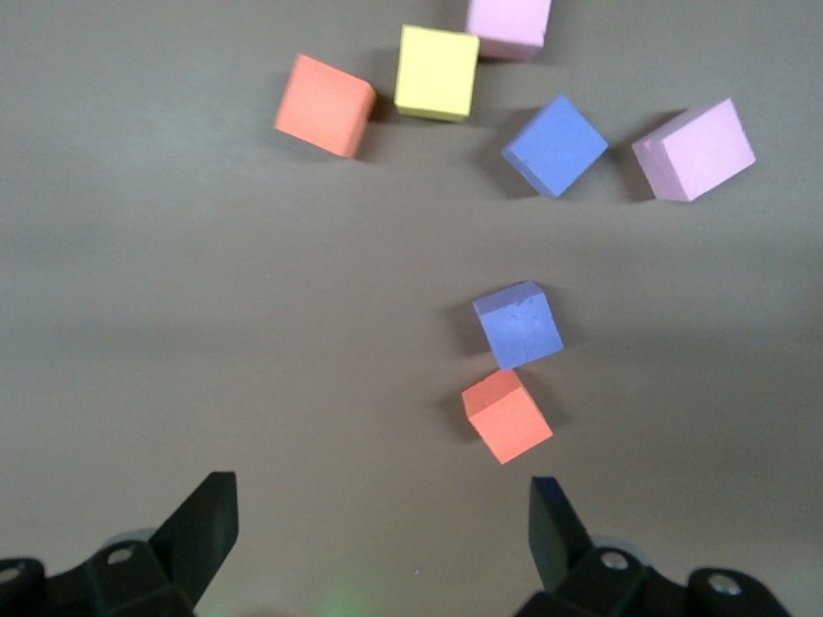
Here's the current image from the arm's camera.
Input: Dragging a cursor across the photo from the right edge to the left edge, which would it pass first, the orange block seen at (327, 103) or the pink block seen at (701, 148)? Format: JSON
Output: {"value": "the pink block"}
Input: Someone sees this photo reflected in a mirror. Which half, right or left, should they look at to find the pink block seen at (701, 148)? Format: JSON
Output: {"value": "left"}
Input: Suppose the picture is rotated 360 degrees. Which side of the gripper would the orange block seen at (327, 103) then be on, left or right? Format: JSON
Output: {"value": "left"}
